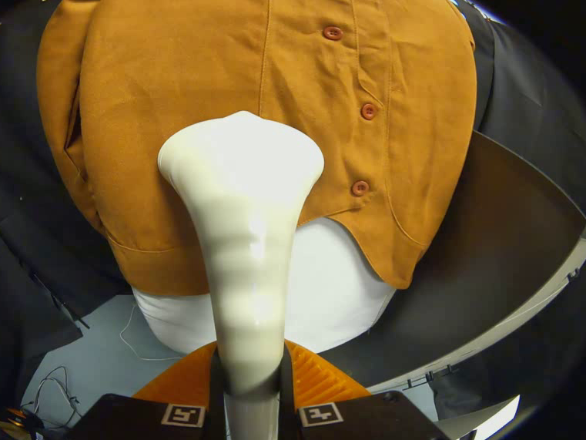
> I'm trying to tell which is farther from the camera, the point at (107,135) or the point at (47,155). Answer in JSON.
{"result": "point at (47,155)"}
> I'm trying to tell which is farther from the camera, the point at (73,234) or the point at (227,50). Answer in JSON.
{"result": "point at (73,234)"}
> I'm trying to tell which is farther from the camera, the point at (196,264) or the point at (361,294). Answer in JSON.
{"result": "point at (361,294)"}
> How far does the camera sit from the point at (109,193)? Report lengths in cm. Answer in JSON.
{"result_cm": 14.7}
